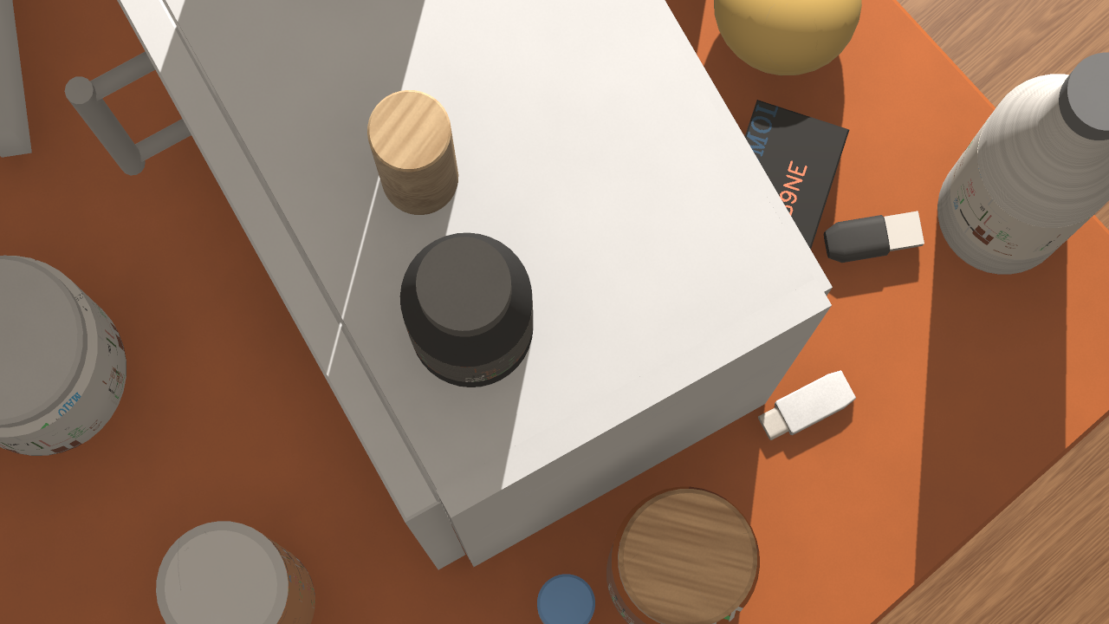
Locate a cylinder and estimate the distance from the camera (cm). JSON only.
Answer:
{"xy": [413, 152], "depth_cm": 85.5}

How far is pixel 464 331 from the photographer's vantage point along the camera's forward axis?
2.730 feet

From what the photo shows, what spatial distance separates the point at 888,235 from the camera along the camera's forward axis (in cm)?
120.4

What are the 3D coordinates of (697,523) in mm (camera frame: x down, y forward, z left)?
(86, 1075, -58)

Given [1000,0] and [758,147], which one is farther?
[1000,0]

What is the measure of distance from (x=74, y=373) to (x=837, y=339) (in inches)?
13.63

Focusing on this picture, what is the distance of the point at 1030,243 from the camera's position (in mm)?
1137

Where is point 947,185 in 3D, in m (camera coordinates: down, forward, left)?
(-0.057, 1.193, -0.177)

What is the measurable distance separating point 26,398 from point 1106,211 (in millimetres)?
1019

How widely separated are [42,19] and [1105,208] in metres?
0.926

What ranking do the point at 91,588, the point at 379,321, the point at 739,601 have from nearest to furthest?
1. the point at 379,321
2. the point at 739,601
3. the point at 91,588

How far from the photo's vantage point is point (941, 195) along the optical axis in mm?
1210

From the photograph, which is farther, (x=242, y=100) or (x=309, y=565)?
(x=309, y=565)

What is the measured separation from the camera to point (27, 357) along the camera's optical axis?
1.102 meters

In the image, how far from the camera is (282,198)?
36.55 inches

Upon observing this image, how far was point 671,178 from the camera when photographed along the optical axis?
0.930m

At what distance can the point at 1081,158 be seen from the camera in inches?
40.68

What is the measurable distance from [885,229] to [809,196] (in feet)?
0.134
